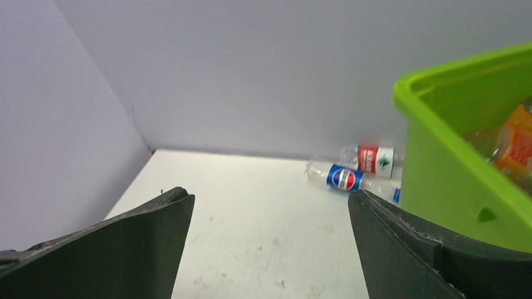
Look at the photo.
Operator: how much further forward from the fingertips to the bin near x=458, y=97
Tell me briefly.
Robot: Estimated 21.6 cm.
Operator: The bin near x=458, y=97: left or right of the hand? Tell me briefly.
Robot: Looks like right.
